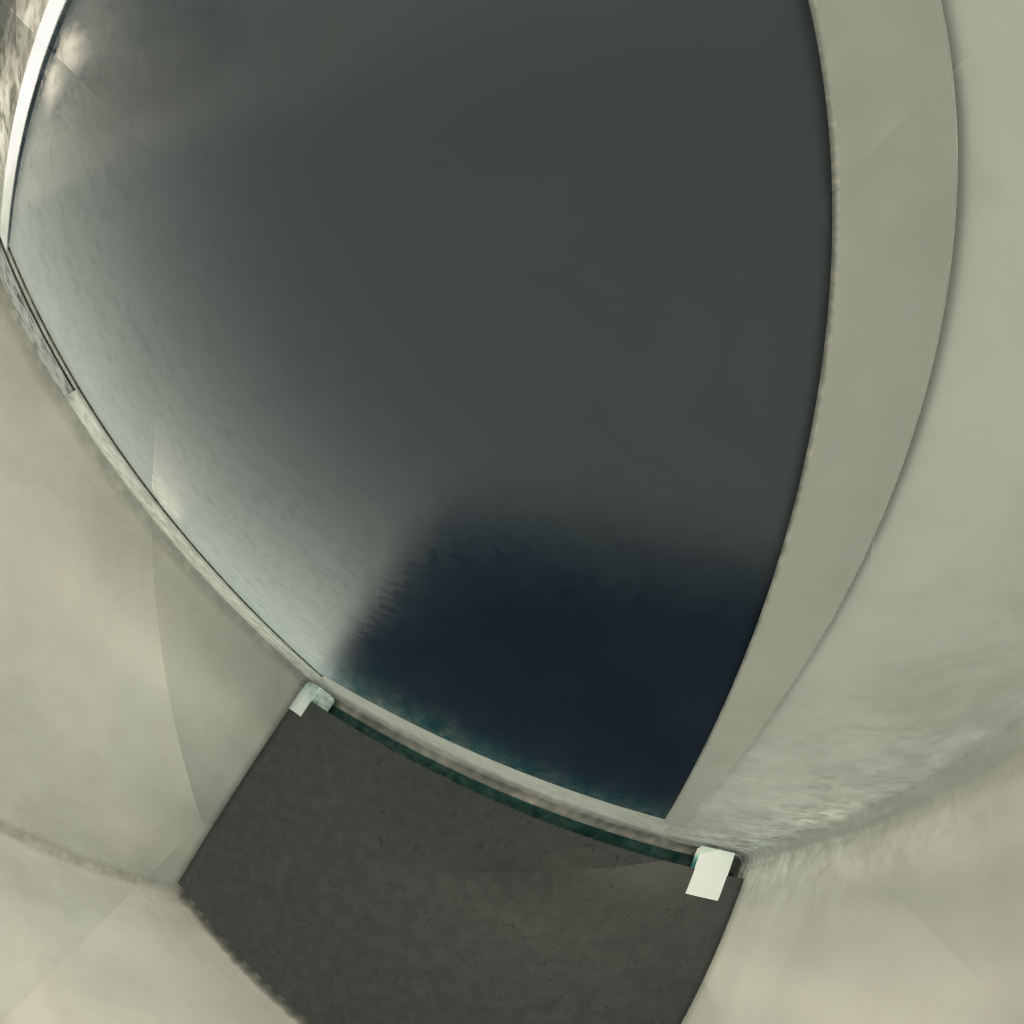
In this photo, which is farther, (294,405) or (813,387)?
(294,405)

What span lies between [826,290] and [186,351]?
1.379ft

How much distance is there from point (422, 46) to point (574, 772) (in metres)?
0.90

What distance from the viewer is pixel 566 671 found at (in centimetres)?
39.1

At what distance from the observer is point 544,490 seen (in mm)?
234

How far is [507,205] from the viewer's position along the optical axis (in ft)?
0.44

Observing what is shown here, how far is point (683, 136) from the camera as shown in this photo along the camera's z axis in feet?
0.31

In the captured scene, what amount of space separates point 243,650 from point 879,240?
1759 millimetres

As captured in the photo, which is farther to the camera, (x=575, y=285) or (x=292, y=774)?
(x=292, y=774)

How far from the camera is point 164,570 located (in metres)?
1.09

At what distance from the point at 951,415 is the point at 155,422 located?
710 mm

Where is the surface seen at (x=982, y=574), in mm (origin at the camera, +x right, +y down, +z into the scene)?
(226, 30, 136)

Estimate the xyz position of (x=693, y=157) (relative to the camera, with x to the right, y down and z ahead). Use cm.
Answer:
(5.3, -10.4, 9.9)

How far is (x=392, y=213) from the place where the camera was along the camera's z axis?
0.502ft

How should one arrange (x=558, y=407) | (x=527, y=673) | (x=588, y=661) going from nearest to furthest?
(x=558, y=407) → (x=588, y=661) → (x=527, y=673)

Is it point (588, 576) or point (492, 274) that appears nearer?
point (492, 274)

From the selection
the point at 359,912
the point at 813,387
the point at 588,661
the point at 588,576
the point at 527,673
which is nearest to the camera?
the point at 813,387

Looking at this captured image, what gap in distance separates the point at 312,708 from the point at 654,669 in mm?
1655

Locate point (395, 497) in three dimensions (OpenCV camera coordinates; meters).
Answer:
(-0.079, -0.010, 0.305)

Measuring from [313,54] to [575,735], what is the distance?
0.66 meters

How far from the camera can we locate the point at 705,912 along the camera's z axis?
0.81 metres

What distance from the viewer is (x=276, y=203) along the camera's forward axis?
16.6 centimetres

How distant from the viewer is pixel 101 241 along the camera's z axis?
241mm
